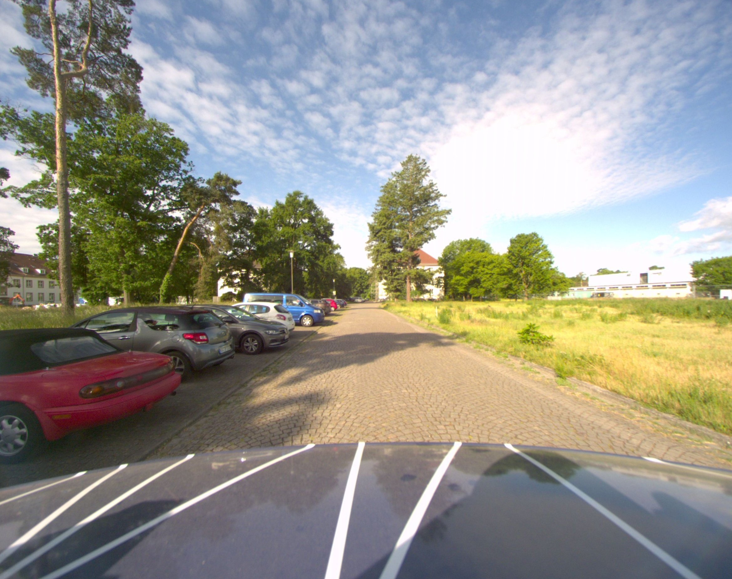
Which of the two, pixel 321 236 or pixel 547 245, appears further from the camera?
pixel 321 236

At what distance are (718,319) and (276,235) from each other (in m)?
62.4

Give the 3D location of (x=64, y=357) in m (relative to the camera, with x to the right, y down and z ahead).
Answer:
(-3.78, 0.84, 3.49)

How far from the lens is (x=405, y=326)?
16.8 meters

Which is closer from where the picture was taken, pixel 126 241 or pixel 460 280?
pixel 126 241

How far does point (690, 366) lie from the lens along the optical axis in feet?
20.7

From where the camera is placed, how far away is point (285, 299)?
16.4m

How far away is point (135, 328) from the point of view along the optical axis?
17.6 ft

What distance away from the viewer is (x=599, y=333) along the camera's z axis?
1174 centimetres

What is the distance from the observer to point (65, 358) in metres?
3.50

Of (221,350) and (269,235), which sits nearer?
(221,350)

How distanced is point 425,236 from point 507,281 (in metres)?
16.8

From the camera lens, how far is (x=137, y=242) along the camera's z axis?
38335mm

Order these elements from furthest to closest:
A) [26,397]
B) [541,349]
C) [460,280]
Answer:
[460,280], [541,349], [26,397]

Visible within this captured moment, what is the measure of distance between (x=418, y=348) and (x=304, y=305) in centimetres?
891

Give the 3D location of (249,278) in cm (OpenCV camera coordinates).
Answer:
(-2187, -203, 5329)

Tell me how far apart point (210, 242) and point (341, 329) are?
35.0 metres

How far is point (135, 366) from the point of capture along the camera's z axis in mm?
3918

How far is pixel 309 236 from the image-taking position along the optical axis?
67082 millimetres

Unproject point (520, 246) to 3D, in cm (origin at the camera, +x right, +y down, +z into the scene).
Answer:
(2421, -675, 4538)

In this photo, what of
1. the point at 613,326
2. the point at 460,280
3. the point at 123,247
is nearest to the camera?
the point at 613,326

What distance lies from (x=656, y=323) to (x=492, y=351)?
1103cm

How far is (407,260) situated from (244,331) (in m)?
54.4
